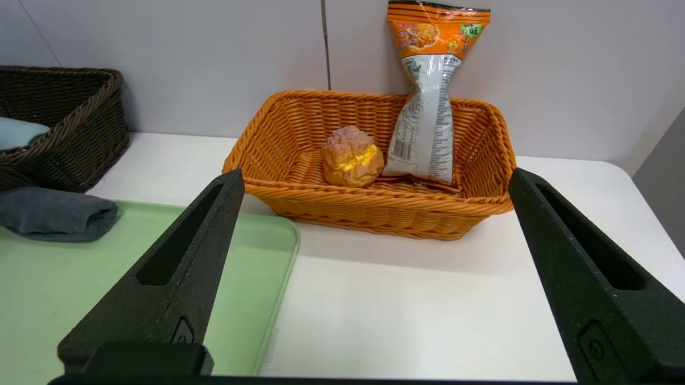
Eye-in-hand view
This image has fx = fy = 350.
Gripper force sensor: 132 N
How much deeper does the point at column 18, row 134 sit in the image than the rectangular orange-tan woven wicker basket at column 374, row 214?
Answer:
8.2 cm
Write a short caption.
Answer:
A robot gripper reaches toward a wicker basket on a white table.
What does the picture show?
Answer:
Two dark gripper fingers frame a white table with a woven basket holding a snack bag and a round bun-like item, beside a green tray, a dark grey cloth and a dark brown basket.
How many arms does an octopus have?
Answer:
Eight arms
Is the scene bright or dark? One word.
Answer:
Bright
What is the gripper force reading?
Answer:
132 N
